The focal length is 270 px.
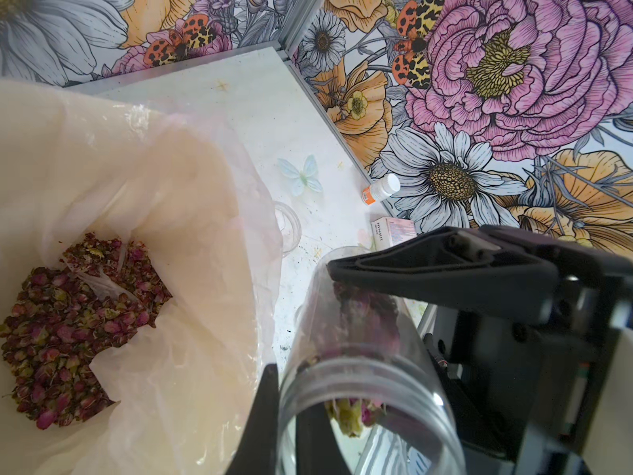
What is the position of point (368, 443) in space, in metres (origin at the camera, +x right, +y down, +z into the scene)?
(0.088, 0.338, 0.487)

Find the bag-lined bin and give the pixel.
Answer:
(186, 246)

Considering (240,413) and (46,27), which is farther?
(46,27)

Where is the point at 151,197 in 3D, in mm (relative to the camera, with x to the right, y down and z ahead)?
(-143, -32, 216)

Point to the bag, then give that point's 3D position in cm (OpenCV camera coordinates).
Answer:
(173, 196), at (-12.0, -3.2, 21.1)

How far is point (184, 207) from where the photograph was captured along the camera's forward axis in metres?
0.212

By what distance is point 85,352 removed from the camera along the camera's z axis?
0.257 meters

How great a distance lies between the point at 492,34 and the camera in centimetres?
49.6

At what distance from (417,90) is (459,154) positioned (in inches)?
6.41

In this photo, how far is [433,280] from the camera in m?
0.109

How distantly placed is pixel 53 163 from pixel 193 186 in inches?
3.58

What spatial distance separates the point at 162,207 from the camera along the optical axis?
0.229 metres

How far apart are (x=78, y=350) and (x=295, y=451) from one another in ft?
1.059

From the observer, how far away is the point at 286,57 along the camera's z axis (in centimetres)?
68.0

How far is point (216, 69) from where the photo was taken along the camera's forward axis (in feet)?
1.736

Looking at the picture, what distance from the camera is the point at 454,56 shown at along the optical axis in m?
0.541

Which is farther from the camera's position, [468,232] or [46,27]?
[46,27]

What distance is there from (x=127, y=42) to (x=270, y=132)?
0.907 feet

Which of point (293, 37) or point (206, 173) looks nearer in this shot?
point (206, 173)
